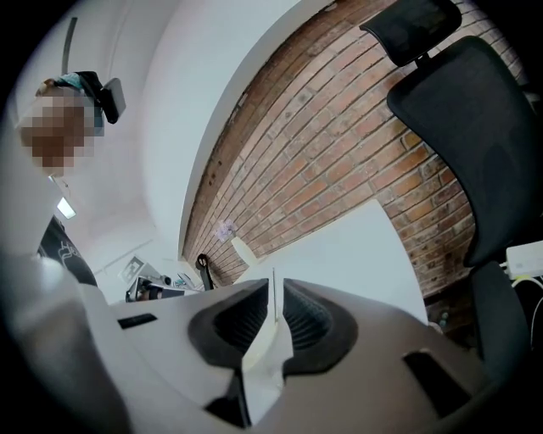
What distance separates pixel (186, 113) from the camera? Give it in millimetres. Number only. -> 509
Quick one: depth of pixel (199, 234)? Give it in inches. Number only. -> 52
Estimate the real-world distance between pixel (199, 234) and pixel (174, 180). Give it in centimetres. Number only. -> 68
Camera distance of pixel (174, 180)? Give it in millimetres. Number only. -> 850
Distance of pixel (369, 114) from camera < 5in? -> no
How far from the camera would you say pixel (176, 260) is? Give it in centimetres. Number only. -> 231
